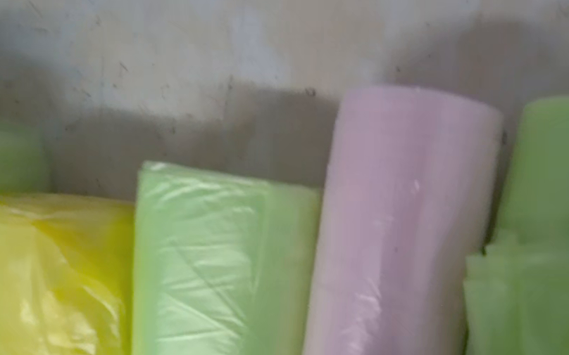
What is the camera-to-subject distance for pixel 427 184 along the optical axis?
10.3 cm

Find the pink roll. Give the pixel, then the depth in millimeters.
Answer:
(382,316), 105 millimeters

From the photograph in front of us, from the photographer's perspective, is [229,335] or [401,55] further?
[401,55]

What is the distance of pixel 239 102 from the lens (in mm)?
168

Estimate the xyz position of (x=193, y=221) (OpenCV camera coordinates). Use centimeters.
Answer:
(-2.2, 1.1, 12.5)

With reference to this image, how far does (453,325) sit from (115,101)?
0.454 feet

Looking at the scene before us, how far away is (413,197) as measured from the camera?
0.104m

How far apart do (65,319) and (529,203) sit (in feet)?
0.396

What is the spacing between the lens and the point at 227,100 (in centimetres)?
17.0

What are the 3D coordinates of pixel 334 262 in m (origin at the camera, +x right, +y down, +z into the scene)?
(0.012, 0.019, 0.113)

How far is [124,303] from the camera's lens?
13.5 centimetres

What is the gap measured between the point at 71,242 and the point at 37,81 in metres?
0.085

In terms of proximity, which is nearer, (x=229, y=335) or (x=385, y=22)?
(x=229, y=335)

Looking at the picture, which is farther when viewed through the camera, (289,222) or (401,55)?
(401,55)

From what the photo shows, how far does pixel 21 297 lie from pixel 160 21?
91mm

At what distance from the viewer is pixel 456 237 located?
100 mm

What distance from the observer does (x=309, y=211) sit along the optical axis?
12.1 centimetres

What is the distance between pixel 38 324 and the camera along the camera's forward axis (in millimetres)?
138
